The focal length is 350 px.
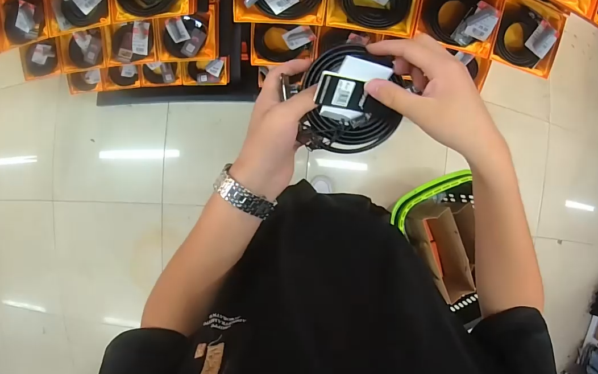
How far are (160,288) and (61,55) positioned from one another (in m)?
0.831

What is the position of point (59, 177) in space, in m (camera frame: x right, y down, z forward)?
(-1.125, -0.099, 1.381)

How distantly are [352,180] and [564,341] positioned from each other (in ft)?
6.017

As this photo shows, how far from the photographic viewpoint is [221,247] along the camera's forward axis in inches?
13.31

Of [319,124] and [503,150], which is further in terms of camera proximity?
[319,124]

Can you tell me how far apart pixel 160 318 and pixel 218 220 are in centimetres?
12.9

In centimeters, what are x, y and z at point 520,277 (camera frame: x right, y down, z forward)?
(23.4, 8.6, 30.8)

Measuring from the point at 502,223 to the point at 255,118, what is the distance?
258 mm

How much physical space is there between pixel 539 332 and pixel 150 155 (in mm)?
1442

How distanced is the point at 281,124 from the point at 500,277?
0.270 m

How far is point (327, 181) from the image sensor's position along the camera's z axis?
1.472 metres

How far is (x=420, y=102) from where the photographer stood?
285 millimetres

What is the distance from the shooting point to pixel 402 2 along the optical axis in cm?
52.9

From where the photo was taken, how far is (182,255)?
340mm

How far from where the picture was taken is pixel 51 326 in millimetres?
1451

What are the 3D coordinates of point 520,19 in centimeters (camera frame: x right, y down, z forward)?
(41.3, -34.6, 52.4)

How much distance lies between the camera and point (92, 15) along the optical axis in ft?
1.707

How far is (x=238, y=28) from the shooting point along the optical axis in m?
1.029

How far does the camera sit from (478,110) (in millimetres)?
273
